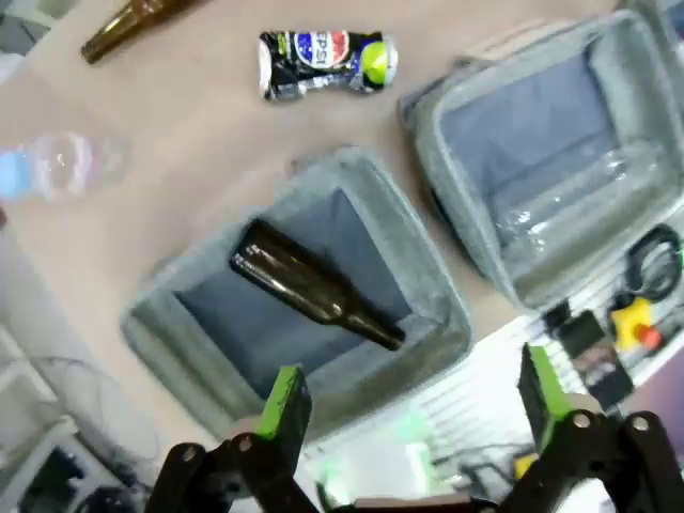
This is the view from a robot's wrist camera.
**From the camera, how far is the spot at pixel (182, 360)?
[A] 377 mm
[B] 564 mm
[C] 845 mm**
[A]

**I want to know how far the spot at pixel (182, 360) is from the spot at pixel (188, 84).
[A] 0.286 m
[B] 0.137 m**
[A]

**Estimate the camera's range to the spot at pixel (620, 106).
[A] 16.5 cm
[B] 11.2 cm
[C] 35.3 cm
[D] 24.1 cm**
[C]

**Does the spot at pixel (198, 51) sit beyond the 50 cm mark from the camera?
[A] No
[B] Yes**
[A]

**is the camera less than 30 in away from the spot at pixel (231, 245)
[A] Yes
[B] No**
[A]

